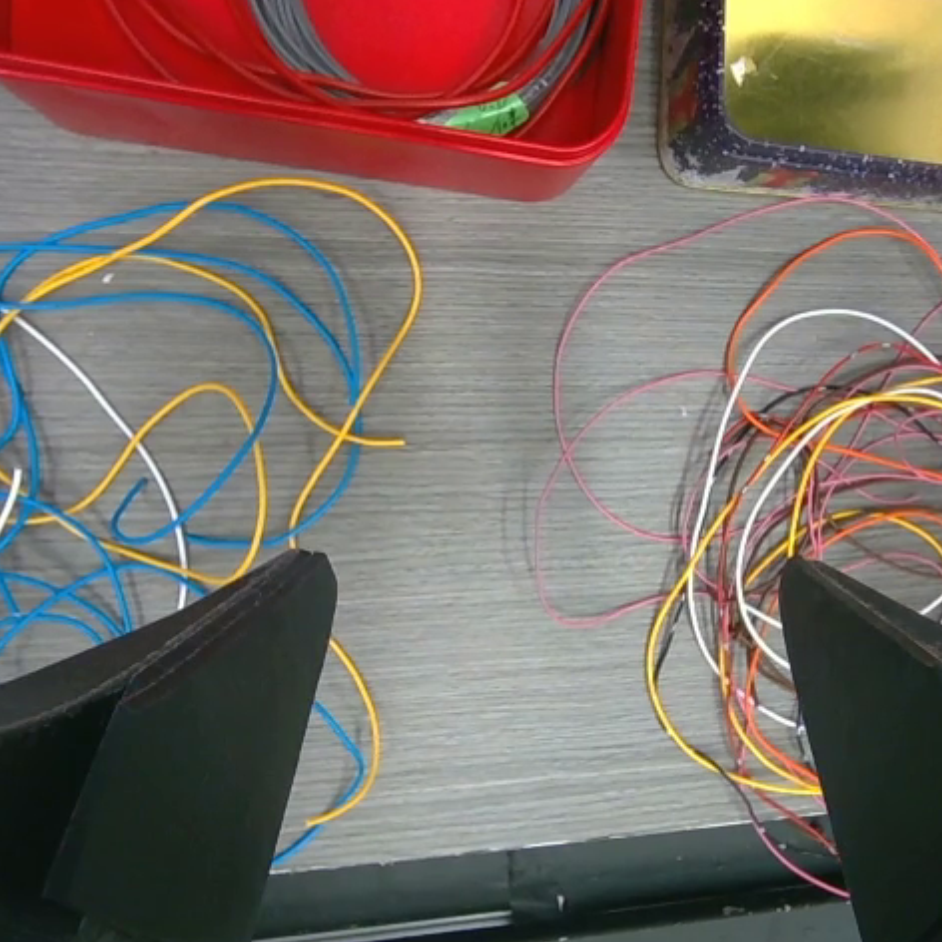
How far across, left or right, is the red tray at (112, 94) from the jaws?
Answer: Left by 11.5 cm.
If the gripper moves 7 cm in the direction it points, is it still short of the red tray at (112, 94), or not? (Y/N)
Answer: Y.
